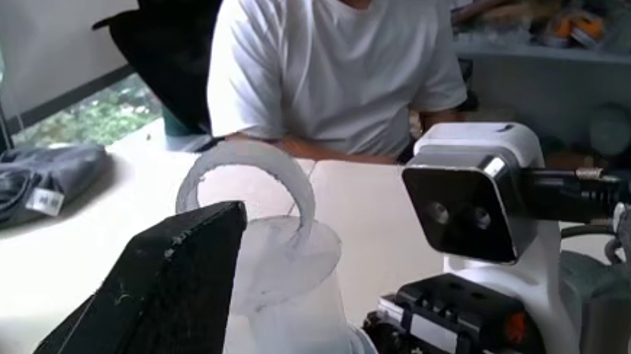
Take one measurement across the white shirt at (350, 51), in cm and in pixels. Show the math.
Actual size ≈ 46.9 cm
Edges: (215, 34), (457, 66)
Apparent size = sqrt((457 - 215)^2 + (66 - 34)^2) = 244 px
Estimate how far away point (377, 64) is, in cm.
104.5
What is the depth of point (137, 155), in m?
0.77
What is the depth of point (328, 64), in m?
1.00
